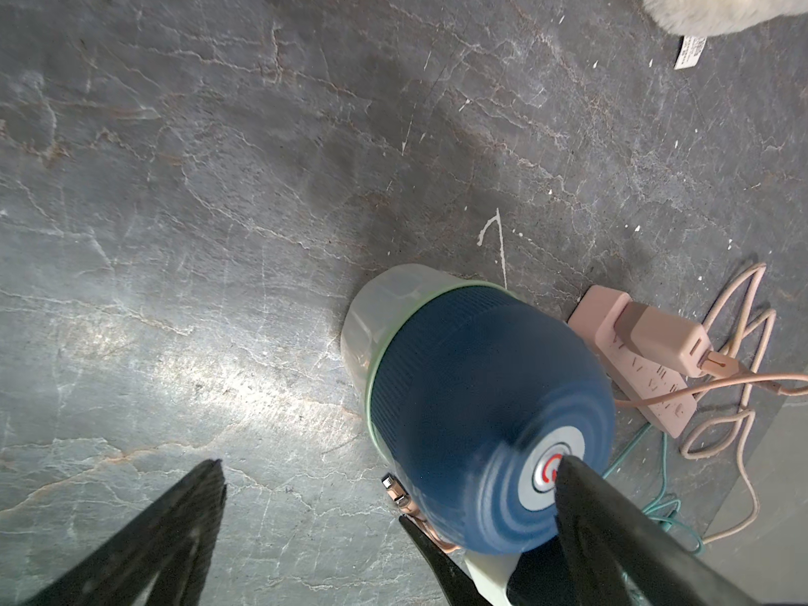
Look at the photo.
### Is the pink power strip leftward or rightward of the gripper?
right

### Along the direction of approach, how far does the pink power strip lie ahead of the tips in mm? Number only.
169

